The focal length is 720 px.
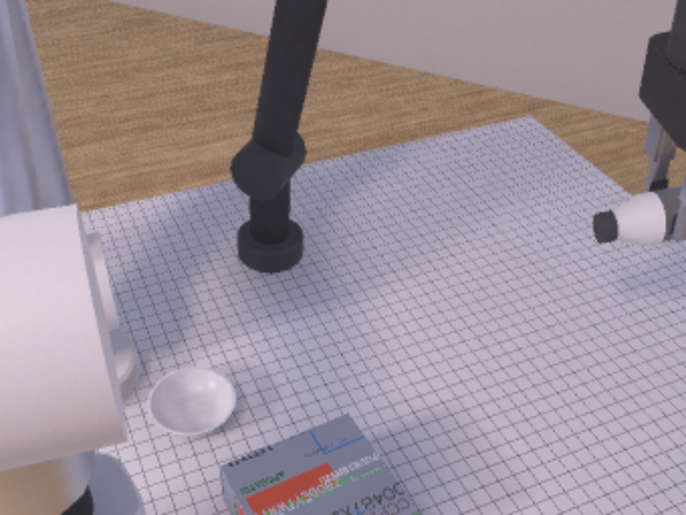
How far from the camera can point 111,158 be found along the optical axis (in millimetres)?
2504

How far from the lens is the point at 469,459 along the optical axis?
28.14 inches

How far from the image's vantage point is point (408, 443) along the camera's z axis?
0.72 metres

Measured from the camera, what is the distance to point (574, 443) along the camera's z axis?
73.9 centimetres

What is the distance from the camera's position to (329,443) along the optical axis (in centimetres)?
65.0

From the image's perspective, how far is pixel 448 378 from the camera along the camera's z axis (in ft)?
2.62

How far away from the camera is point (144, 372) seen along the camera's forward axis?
2.550 feet

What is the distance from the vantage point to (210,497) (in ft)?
2.17

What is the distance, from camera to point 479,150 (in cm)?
117.7
